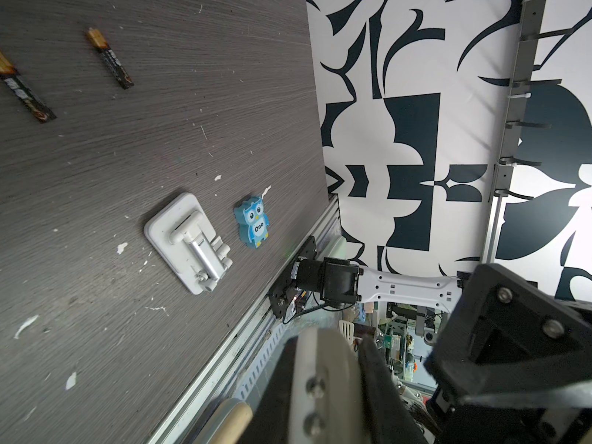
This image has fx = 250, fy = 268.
**Question:** How much distance separates the camera from pixel (x=72, y=266)?
**Answer:** 23.3 centimeters

**Question:** For my depth test, please say which of pixel (x=396, y=218) and pixel (x=260, y=43) is the farther object.
**Answer:** pixel (x=396, y=218)

**Question:** How far away from the viewer does pixel (x=412, y=187) sit?
**Answer:** 66.5 centimeters

**Question:** Find the distance between pixel (x=234, y=132) and the camera.
**Answer:** 37.7 centimeters

**Question:** What is the distance between the camera and pixel (x=198, y=349)?
**Answer:** 35.4 centimeters

**Question:** How far does pixel (x=260, y=43) sit from pixel (x=72, y=266)?
**Answer:** 37.9 centimeters

